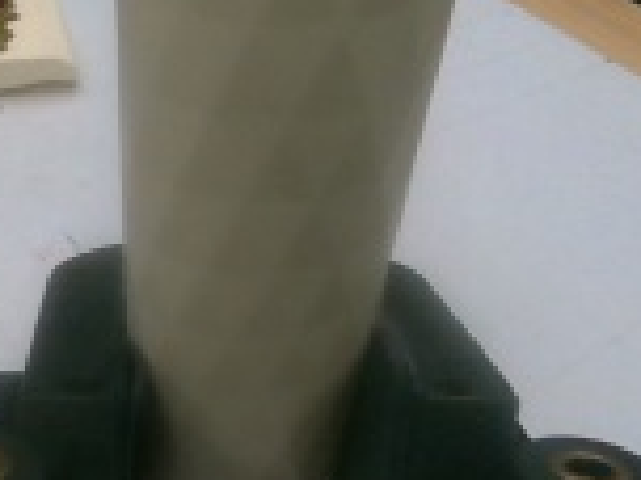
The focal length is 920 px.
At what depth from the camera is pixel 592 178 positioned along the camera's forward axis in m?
0.404

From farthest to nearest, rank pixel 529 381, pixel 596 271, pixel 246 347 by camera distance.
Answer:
pixel 596 271 → pixel 529 381 → pixel 246 347

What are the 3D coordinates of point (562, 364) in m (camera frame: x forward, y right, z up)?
(0.322, 0.079, -0.042)

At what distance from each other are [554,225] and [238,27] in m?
0.326

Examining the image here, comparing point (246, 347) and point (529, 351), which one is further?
point (529, 351)

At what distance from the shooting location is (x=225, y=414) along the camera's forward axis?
3.29 inches

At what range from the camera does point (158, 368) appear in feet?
0.273

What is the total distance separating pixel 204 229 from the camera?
0.074 meters

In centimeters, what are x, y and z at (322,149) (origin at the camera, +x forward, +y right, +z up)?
(7.0, 0.0, 0.7)

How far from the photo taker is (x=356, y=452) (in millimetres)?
90

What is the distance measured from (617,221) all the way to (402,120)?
1.082 feet

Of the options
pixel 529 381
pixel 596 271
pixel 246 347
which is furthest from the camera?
pixel 596 271

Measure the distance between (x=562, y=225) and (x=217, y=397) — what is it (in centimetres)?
31.2

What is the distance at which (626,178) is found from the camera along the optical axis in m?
0.408

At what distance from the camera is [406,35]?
0.069m

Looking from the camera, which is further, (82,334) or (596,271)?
(596,271)

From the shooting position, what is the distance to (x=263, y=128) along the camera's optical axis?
0.069 meters

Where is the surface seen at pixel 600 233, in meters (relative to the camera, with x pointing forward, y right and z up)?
(0.378, 0.105, 0.002)

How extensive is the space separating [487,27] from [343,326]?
1.404 ft

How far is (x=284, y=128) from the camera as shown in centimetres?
6.9

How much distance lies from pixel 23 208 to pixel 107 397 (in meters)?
0.281

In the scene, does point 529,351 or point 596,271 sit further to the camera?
point 596,271

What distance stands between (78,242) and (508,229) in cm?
16.4
